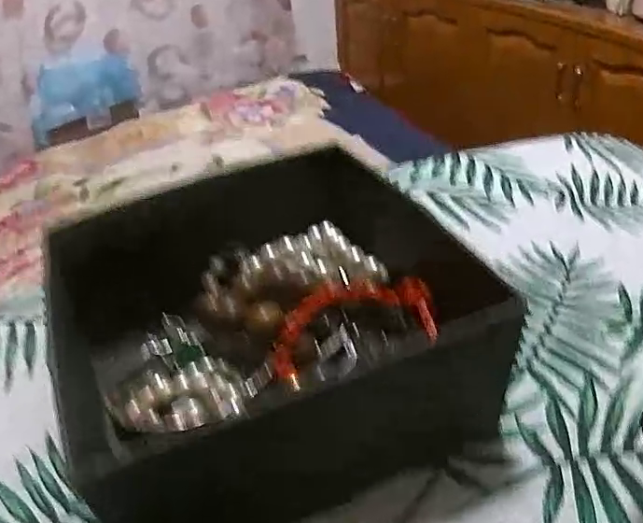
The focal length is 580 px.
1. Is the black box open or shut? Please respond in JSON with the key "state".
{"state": "open"}
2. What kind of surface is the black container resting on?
A white cloth with green leaf patterns
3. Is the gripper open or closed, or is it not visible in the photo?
No gripper is visible
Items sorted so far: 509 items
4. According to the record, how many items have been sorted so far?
A total of 509 items have been sorted so far.
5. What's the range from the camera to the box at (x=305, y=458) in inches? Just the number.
5.7
